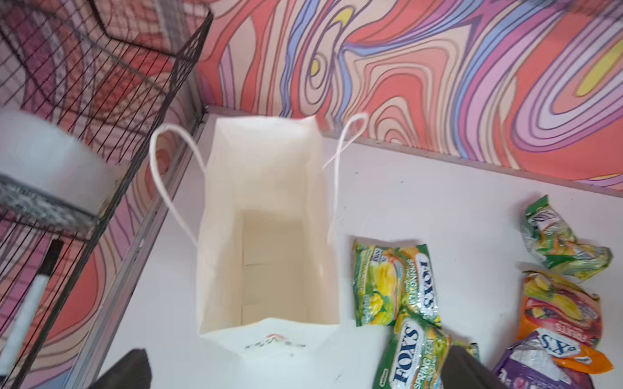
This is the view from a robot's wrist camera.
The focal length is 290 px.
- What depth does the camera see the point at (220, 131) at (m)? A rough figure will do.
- 0.34 metres
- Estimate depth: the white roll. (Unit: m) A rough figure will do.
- 0.19 metres
